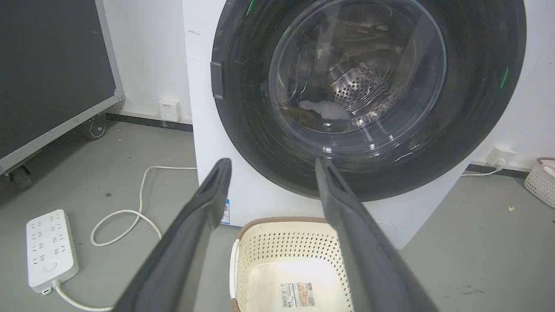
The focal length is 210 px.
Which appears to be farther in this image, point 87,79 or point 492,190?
point 492,190

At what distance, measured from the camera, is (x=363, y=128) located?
1.505 feet

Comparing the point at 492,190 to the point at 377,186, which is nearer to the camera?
the point at 377,186

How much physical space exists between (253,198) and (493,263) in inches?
32.06

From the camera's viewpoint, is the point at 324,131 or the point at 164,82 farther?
the point at 164,82

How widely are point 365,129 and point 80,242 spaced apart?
82.0 cm

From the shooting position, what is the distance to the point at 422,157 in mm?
403

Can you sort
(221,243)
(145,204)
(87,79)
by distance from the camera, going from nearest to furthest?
(221,243), (145,204), (87,79)

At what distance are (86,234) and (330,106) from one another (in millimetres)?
767

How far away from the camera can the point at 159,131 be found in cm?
111.3

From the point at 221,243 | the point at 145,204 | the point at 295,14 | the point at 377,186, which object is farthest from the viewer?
the point at 145,204

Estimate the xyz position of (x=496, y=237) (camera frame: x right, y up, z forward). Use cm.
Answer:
(80.9, -31.9, 74.4)

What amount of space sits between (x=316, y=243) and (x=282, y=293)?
149 millimetres

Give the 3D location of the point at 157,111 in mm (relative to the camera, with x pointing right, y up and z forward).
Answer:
(-629, 209, 1118)

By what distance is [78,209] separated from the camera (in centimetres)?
67.1

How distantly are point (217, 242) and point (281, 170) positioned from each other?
13.23 inches

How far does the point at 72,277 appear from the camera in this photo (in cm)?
50.6

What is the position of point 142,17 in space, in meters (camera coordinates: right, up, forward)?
(-0.564, 0.562, 0.869)

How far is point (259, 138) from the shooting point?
43.5 centimetres

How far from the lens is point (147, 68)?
994 millimetres

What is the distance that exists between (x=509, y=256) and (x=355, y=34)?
3.030 ft

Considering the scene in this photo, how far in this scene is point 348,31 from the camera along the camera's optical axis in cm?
36.1

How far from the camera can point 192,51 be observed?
37.6 centimetres
